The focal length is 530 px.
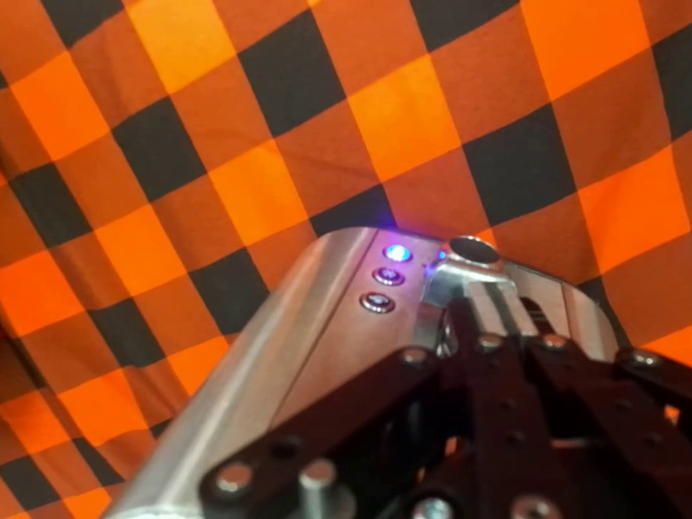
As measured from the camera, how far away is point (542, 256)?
0.232 m

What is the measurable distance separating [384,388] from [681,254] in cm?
17.4

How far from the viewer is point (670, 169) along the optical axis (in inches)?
8.06

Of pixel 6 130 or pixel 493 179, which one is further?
pixel 6 130

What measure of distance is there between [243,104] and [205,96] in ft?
0.062

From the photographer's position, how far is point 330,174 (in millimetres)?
248

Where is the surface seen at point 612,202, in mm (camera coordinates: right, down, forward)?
(113, -24, 215)

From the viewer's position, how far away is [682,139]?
200 millimetres

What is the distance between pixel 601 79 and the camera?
7.94 inches

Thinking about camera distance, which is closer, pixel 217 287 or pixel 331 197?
pixel 331 197

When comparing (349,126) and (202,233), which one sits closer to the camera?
(349,126)

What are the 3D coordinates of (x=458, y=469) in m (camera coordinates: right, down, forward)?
(0.019, 0.036, 0.090)

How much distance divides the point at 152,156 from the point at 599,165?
0.210m

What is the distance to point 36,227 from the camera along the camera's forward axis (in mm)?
309

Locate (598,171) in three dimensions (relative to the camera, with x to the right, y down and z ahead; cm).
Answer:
(10.6, -3.7, 21.3)

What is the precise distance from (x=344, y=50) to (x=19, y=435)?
337 millimetres

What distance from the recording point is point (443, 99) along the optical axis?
0.222m

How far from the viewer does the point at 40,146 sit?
11.39 inches

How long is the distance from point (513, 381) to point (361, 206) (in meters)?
0.156

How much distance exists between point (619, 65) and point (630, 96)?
13mm

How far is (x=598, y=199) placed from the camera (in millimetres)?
217

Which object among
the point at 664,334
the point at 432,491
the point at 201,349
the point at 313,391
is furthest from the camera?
the point at 201,349

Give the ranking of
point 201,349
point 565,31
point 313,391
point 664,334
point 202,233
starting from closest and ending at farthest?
point 313,391
point 565,31
point 664,334
point 202,233
point 201,349
